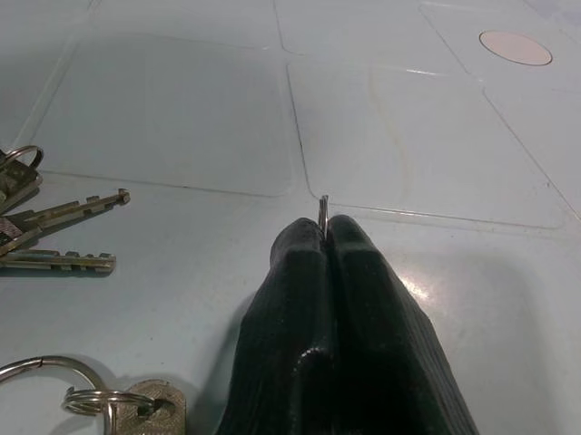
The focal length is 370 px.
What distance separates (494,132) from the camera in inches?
7.46

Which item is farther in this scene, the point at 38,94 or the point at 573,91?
the point at 573,91

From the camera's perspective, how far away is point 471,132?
187 mm

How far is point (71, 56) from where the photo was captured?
183 mm

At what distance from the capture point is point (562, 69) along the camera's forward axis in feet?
0.822

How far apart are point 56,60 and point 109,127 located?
6.1 centimetres

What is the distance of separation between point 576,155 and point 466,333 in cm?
13.4

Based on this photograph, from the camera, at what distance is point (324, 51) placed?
22.1cm

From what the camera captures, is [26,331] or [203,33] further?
[203,33]

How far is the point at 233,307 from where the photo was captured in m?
0.109

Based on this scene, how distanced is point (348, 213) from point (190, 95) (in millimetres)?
96

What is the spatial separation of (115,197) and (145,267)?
0.106 ft

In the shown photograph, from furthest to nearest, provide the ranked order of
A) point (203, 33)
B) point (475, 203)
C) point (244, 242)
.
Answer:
point (203, 33) > point (475, 203) > point (244, 242)

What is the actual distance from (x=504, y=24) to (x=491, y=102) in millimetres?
130

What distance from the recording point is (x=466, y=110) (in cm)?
20.0

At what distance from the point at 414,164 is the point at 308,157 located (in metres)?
0.048

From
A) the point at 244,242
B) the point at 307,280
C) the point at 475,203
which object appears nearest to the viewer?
the point at 307,280

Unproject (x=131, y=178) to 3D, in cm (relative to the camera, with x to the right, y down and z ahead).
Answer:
(-5.9, -1.2, 13.6)

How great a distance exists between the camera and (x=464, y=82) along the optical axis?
0.724 feet

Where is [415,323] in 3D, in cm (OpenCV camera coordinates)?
(2.2, 2.0, 6.4)

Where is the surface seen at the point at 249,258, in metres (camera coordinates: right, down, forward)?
(-0.013, 0.016, 0.120)

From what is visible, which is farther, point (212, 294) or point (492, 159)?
point (492, 159)

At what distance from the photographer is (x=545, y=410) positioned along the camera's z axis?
0.334ft
